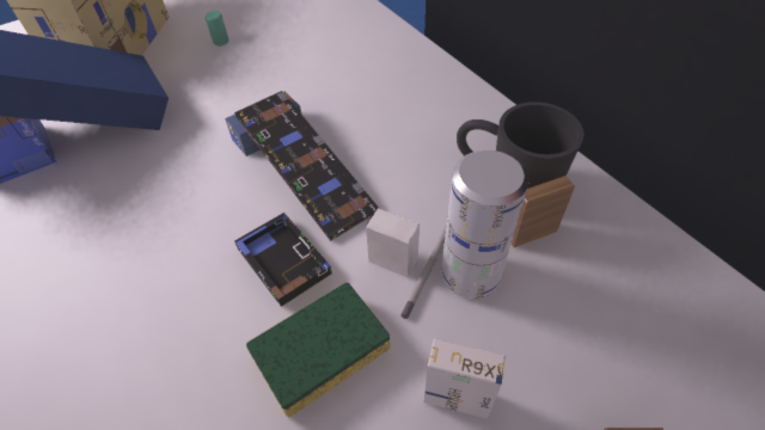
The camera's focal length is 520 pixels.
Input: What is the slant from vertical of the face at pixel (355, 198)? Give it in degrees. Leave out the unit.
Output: 78
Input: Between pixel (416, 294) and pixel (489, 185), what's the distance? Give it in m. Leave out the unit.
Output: 0.136
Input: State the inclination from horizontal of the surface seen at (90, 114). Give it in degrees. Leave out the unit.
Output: 90
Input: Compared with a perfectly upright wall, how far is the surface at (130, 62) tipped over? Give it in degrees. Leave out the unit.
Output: 57
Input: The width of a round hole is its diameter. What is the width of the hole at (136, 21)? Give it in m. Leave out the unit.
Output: 0.051
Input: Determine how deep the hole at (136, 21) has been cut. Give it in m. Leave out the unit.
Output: 0.017
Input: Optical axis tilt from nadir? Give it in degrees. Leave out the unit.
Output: 39
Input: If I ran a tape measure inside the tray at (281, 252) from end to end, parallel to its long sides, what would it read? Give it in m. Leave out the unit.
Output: 0.068
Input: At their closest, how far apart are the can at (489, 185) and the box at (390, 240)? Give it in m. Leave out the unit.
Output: 0.023
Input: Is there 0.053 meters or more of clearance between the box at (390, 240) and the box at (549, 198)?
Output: Yep.
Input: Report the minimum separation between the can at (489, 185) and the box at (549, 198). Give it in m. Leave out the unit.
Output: 0.025
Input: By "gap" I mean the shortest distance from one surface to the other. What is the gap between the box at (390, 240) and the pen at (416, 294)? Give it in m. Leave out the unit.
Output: 0.010
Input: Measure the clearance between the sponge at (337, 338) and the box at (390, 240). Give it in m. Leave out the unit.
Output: 0.039
